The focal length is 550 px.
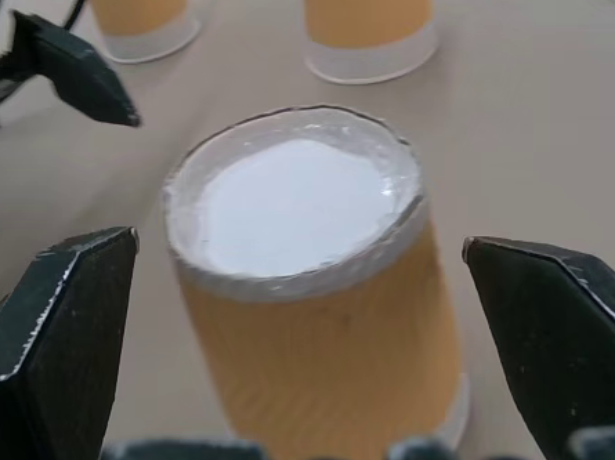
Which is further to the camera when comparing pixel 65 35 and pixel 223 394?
pixel 65 35

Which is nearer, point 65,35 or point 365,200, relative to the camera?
point 365,200

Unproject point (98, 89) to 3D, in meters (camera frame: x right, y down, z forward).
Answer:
(-0.073, -0.049, 0.181)

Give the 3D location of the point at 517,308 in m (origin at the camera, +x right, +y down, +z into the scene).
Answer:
(0.034, 0.013, 0.092)

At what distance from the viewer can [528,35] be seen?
0.983ft

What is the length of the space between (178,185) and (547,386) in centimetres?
7.7

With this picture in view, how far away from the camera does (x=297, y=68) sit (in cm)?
31.8

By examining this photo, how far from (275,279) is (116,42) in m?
0.33

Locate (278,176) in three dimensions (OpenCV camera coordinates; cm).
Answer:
(-0.6, -1.1, 11.2)

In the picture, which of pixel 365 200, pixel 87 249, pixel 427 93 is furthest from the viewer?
pixel 427 93

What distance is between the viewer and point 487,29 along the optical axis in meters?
0.31

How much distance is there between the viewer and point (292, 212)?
0.10 m

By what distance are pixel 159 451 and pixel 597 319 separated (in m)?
0.05

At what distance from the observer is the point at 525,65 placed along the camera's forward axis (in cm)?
27.9

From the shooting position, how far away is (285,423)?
0.11 meters

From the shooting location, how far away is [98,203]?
0.845 feet

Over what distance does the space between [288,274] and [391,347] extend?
0.03m

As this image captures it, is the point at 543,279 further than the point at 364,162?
No

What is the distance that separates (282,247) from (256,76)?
24.5 cm

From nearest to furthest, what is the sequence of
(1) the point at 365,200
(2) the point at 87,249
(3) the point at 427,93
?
(2) the point at 87,249 < (1) the point at 365,200 < (3) the point at 427,93

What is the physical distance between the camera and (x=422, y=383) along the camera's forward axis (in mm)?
113

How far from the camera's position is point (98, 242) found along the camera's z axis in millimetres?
87

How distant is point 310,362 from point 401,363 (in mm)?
18
